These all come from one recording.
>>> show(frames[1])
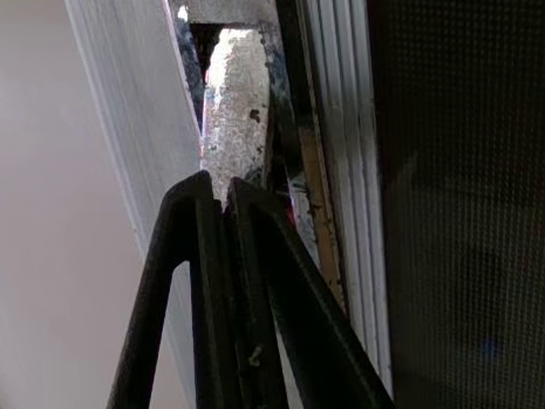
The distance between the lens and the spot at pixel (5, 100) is 55.5cm.
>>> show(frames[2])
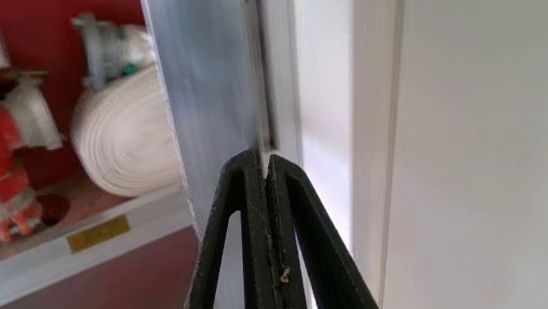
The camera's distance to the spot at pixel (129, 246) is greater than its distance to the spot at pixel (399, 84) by 12.4cm.
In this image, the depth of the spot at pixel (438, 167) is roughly 64.1cm.
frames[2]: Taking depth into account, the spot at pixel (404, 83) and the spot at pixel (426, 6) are 9.9cm apart.
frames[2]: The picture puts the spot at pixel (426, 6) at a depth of 56.4cm.
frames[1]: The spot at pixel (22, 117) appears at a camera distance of 55.8cm.
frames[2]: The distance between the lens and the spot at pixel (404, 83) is 63.4cm.
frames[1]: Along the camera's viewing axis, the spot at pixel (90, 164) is 54.4cm out.
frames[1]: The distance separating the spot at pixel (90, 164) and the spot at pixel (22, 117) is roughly 6.8cm.
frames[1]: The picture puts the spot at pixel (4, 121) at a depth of 57.5cm.
